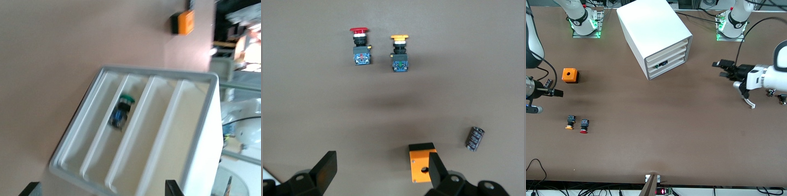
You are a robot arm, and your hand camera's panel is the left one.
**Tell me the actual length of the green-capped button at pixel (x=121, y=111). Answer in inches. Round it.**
Probably 3 inches.

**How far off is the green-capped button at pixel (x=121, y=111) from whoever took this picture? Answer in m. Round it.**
I'd estimate 0.47 metres.

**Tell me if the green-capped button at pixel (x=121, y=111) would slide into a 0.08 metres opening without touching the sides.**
Yep.

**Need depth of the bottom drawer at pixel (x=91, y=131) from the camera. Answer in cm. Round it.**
About 48 centimetres.

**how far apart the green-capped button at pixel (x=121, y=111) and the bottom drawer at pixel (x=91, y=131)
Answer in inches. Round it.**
Straight line: 3 inches.

